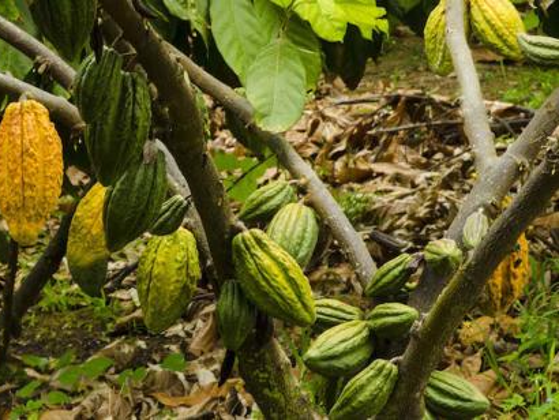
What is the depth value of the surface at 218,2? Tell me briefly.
Roughly 2.34 m from the viewpoint.
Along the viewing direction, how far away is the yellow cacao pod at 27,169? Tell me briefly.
Roughly 1.90 m from the viewpoint.
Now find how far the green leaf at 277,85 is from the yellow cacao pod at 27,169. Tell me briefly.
Approximately 0.41 m.
